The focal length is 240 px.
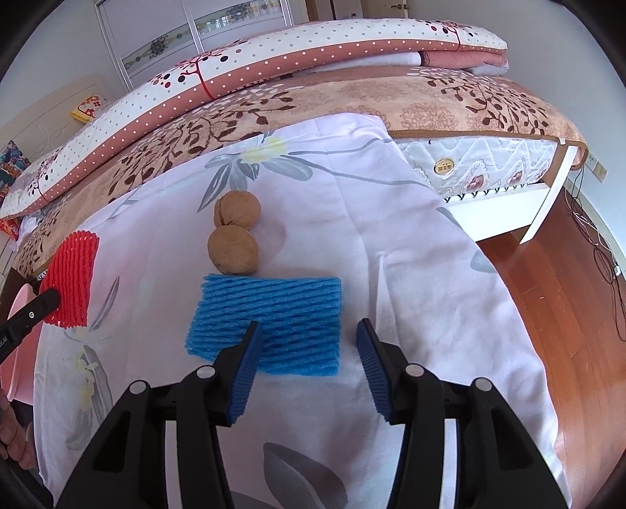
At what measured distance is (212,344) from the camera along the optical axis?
123 millimetres

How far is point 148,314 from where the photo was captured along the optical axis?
0.156 metres

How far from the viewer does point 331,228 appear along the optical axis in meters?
0.164

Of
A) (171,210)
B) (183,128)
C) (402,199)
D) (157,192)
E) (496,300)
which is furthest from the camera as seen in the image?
(183,128)

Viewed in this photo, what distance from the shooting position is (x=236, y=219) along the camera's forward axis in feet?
0.530

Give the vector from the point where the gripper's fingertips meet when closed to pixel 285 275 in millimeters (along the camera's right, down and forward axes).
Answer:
(-17, -31, 20)

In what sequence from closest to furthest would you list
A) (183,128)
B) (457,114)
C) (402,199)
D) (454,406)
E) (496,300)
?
(454,406) < (496,300) < (402,199) < (457,114) < (183,128)

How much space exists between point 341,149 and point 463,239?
151mm

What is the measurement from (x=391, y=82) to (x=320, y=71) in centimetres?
17.1

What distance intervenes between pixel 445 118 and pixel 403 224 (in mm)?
265

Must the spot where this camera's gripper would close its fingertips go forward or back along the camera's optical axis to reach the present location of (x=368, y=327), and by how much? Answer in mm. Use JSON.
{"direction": "back", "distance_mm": 22}

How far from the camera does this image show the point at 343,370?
0.112 meters

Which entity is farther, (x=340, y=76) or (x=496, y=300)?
(x=340, y=76)

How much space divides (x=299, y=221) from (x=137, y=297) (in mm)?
152

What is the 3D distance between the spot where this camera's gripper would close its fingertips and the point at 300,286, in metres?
0.026

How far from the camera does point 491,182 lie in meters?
0.389

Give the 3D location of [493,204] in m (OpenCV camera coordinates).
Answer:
(0.444, -0.151, 0.451)

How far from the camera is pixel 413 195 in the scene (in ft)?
0.549

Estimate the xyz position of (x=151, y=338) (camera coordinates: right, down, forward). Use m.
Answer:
(-0.118, 0.053, 0.143)

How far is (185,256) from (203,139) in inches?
8.47

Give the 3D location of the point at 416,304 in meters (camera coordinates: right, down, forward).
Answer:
(0.057, 0.020, 0.119)

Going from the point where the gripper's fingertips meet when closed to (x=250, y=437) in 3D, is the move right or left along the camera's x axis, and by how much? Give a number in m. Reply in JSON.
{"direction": "left", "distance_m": 0.033}

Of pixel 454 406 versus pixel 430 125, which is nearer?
pixel 454 406

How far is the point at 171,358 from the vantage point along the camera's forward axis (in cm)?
13.3

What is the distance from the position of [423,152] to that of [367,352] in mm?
349

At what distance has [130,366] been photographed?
0.131 meters

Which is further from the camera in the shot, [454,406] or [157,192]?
[157,192]
